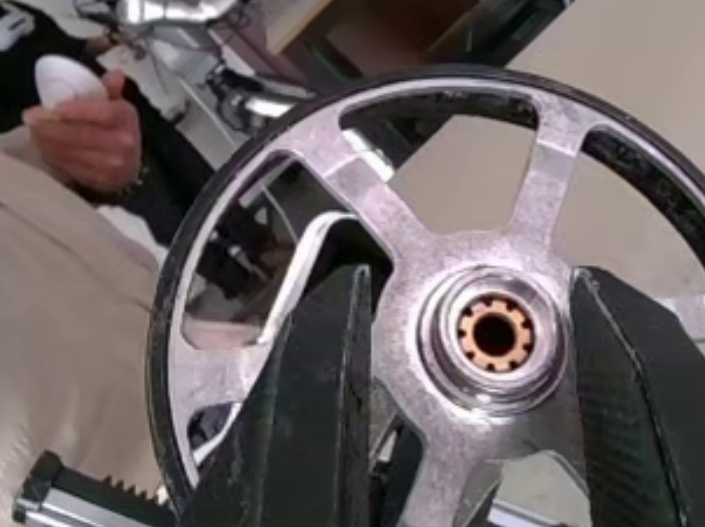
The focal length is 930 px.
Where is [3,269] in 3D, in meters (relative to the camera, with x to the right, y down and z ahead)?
(-0.241, 0.003, 0.644)

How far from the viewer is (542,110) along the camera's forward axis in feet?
0.368

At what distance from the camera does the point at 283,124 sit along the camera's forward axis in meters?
0.110

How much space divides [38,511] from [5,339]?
50.3cm

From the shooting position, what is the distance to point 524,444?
10.4cm

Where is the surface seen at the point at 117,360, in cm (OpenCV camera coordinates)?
(-16.7, 6.7, 66.7)

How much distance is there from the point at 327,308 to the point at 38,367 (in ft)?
1.850

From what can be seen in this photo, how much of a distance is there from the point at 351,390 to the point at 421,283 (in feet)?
0.087

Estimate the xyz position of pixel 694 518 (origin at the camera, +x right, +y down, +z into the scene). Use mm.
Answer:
(25, 19, 70)

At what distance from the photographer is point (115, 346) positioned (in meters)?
0.673

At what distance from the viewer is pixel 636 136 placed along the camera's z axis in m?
0.111

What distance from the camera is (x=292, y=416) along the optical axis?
7.9 cm

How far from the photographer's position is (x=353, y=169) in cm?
11.0

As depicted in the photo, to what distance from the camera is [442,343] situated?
0.341 ft

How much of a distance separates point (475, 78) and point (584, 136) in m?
0.015

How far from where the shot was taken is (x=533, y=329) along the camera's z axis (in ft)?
0.340

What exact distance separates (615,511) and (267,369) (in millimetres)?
33

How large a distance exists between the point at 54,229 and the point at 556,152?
0.656 meters
